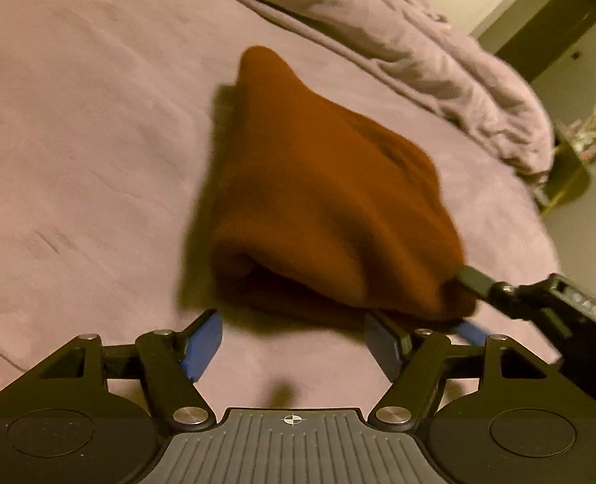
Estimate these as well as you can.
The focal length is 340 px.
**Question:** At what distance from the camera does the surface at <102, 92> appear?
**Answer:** about 226 mm

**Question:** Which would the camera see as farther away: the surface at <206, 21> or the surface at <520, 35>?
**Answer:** the surface at <520, 35>

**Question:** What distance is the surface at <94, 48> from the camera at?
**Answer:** about 243 mm

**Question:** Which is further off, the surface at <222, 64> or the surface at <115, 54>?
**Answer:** the surface at <222, 64>

